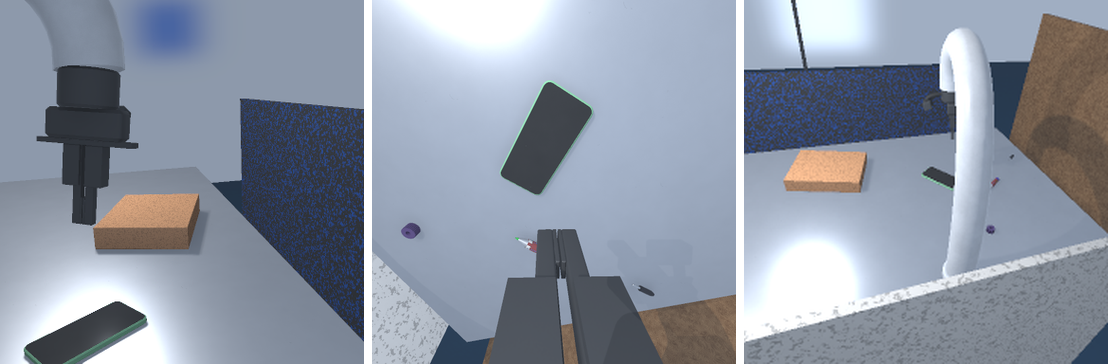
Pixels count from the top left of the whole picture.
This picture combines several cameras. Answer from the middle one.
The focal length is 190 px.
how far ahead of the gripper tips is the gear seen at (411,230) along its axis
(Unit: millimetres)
185 millimetres

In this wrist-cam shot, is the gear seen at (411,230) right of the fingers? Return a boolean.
false

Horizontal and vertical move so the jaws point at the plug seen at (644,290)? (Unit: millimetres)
183 millimetres right, 235 millimetres down

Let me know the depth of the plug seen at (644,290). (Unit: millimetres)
363 millimetres

